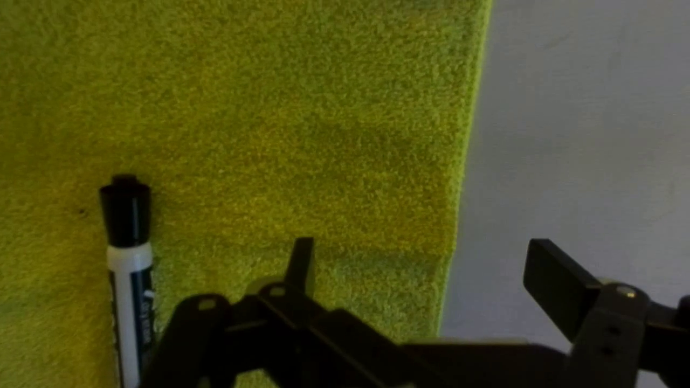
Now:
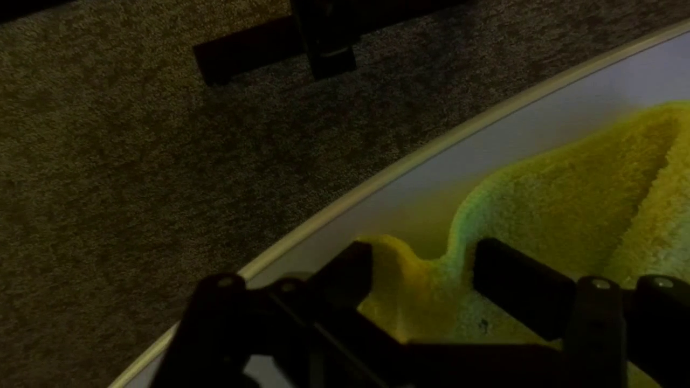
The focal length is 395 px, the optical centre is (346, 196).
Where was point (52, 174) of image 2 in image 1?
out of view
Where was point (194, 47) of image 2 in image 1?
out of view
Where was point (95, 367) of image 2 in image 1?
out of view
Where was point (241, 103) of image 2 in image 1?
out of view
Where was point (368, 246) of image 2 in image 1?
moved
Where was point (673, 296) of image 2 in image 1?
on the gripper
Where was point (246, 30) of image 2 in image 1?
out of view
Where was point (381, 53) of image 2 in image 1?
out of view
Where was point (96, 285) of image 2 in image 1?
out of view
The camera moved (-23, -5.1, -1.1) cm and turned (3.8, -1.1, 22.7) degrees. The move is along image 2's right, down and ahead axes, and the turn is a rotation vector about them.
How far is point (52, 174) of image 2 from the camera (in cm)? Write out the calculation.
Same point in image 1: out of view, so can't triangulate
Depth ≈ 86.1 cm
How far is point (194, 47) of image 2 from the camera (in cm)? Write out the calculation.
Same point in image 1: out of view, so can't triangulate
Depth ≈ 81.8 cm
